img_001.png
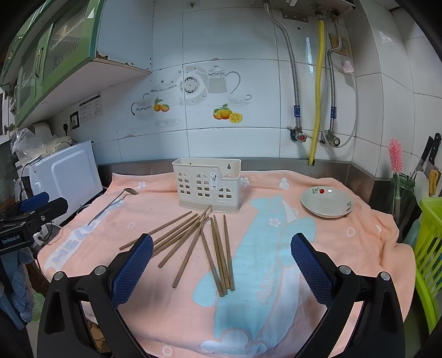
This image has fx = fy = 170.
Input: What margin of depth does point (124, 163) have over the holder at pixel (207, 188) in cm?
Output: Seen from the camera, point (124, 163) lies further off than the holder at pixel (207, 188) by about 17.0 centimetres.
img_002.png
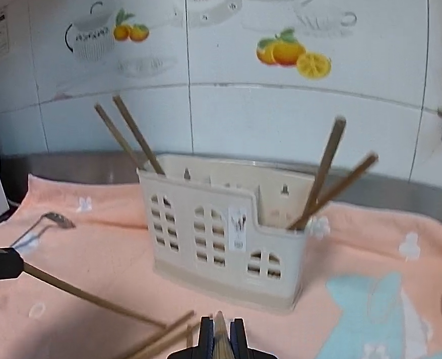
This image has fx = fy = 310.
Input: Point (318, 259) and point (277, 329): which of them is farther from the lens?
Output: Between point (318, 259) and point (277, 329), the one lying at greater depth is point (318, 259).
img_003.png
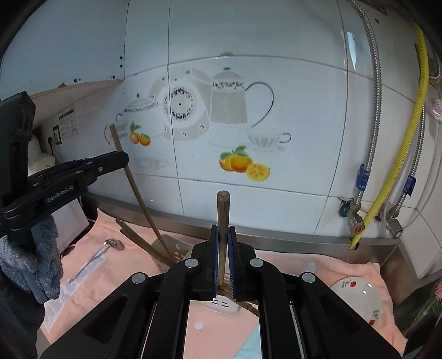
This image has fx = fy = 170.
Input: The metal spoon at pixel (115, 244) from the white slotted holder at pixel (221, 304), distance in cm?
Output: The actual distance between the metal spoon at pixel (115, 244) and the white slotted holder at pixel (221, 304) is close to 36.8 centimetres.
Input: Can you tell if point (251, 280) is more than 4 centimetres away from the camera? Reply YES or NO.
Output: YES.
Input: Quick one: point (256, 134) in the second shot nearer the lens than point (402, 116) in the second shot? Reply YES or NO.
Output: NO.
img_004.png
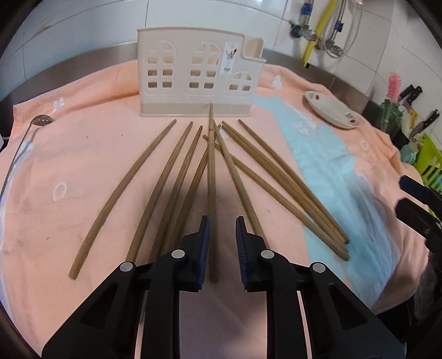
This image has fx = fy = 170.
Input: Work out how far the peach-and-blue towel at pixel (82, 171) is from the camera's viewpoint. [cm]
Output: From where the picture was taken, the peach-and-blue towel at pixel (82, 171) is about 15.1 centimetres away.
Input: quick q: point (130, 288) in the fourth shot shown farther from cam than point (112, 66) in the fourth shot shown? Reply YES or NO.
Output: NO.
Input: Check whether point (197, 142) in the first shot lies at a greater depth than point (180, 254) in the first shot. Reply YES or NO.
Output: YES.
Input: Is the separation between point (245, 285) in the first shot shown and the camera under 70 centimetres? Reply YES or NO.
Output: YES.
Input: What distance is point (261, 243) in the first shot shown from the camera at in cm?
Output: In camera coordinates, point (261, 243) in the first shot shown has a depth of 36.8 centimetres.
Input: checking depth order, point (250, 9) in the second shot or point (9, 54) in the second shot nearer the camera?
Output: Comparing point (250, 9) in the second shot with point (9, 54) in the second shot, the nearer to the camera is point (250, 9) in the second shot.
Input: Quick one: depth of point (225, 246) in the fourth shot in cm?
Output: Seen from the camera, point (225, 246) in the fourth shot lies at a depth of 13.5 centimetres.
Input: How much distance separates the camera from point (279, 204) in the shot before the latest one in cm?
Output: Looking through the camera, point (279, 204) in the shot before the latest one is about 34.1 centimetres away.
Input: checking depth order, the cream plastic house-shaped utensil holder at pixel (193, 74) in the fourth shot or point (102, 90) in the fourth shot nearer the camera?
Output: Of point (102, 90) in the fourth shot and the cream plastic house-shaped utensil holder at pixel (193, 74) in the fourth shot, the one nearer the lens is the cream plastic house-shaped utensil holder at pixel (193, 74) in the fourth shot.
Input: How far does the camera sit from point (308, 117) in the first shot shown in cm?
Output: Relative to the camera, point (308, 117) in the first shot shown sits at a depth of 50.2 centimetres.
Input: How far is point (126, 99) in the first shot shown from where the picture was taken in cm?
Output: Looking through the camera, point (126, 99) in the first shot shown is about 54.1 centimetres away.
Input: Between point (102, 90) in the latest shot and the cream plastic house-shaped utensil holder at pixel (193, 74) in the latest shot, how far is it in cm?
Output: A straight line from the cream plastic house-shaped utensil holder at pixel (193, 74) in the latest shot to point (102, 90) in the latest shot would be 19.8 centimetres long.
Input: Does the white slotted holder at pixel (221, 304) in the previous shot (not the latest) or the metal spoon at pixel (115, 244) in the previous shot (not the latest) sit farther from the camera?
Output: Between the white slotted holder at pixel (221, 304) in the previous shot (not the latest) and the metal spoon at pixel (115, 244) in the previous shot (not the latest), the one lying at greater depth is the metal spoon.
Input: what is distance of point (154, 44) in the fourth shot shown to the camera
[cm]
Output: The estimated depth of point (154, 44) in the fourth shot shown from the camera is 15.6 centimetres.
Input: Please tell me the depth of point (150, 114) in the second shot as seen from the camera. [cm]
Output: From where the picture was taken, point (150, 114) in the second shot is about 48.3 centimetres away.
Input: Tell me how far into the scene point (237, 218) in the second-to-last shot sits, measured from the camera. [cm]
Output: As far as I can tell, point (237, 218) in the second-to-last shot is 39.0 centimetres from the camera.
